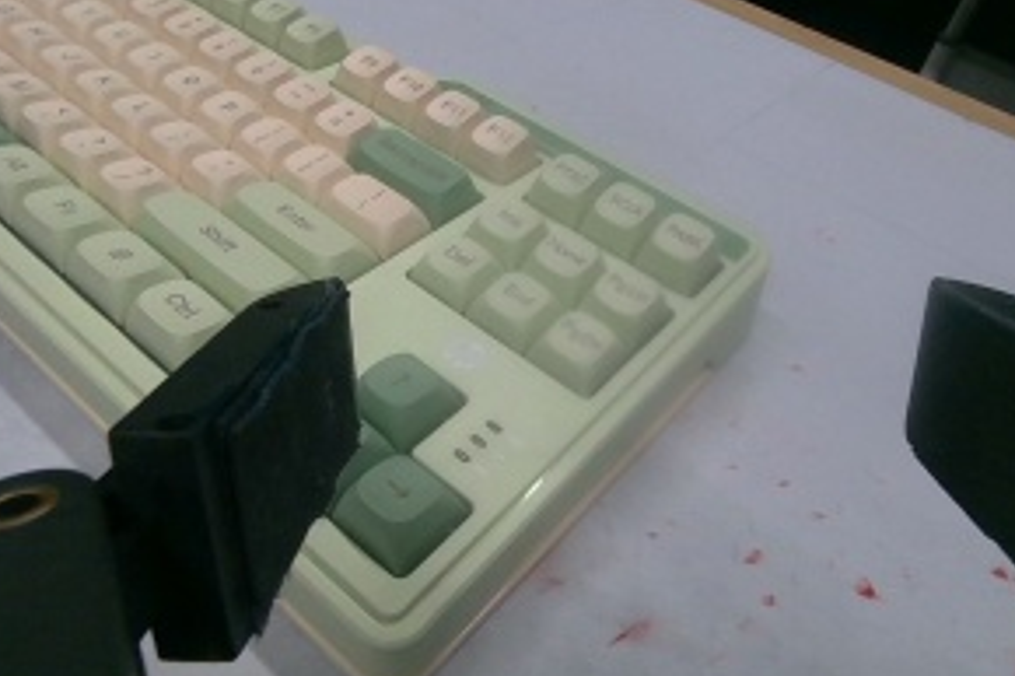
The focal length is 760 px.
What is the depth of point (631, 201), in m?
0.211
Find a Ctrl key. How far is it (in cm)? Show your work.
Pixel: (173, 320)
Endpoints: (144, 347), (201, 290)
Size in the image = √((201 - 144)² + (347 - 290)²) = 81 px
True size ≈ 1.7 cm
Depth = focal length · true size / size in the image = 760 · 1.7 / 81 = 16.0 cm
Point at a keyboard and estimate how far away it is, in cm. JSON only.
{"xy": [124, 131], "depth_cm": 21.2}
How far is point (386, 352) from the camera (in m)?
0.174
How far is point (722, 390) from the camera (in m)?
0.220
